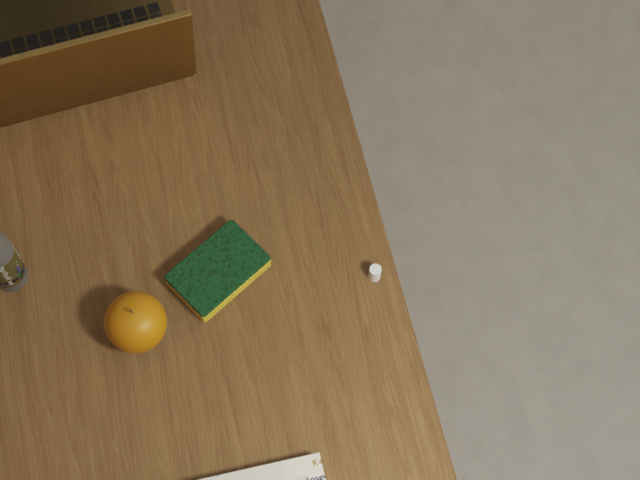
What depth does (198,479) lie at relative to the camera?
1253 mm

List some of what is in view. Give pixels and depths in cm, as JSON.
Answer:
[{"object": "laptop", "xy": [89, 56], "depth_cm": 133.2}, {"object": "sponge", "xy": [218, 270], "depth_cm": 135.8}]

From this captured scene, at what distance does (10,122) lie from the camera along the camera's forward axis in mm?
1456

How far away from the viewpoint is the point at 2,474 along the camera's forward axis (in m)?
1.279

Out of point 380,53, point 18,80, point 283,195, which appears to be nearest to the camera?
point 18,80

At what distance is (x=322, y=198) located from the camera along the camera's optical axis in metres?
1.429

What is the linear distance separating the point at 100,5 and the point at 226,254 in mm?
426

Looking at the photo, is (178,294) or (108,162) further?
(108,162)

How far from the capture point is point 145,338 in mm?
1291

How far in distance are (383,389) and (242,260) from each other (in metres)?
0.236

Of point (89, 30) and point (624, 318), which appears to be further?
point (624, 318)

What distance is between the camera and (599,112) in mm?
2295

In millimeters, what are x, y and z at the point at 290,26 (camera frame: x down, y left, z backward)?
(-298, 41, -1535)

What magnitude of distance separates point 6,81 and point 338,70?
0.445 meters

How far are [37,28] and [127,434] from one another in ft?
1.920

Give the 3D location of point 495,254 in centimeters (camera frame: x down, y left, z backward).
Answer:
(2.8, -34.6, -216.2)

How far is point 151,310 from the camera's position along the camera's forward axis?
1.297 meters

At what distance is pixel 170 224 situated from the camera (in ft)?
4.628
